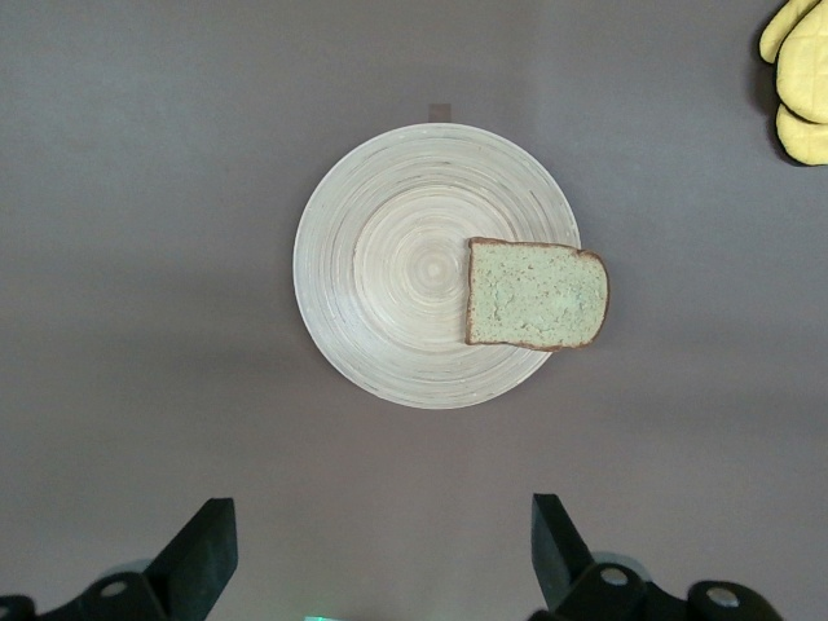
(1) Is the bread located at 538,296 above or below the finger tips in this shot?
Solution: above
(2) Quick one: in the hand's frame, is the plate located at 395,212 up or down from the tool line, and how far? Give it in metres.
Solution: up by 0.140 m
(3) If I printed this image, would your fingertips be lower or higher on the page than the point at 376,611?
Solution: higher
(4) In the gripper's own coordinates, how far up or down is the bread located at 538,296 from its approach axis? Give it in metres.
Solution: up by 0.051 m
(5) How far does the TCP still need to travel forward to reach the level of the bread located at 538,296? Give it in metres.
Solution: 0.360 m
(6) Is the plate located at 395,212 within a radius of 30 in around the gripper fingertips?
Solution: yes
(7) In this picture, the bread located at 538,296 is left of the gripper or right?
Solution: right
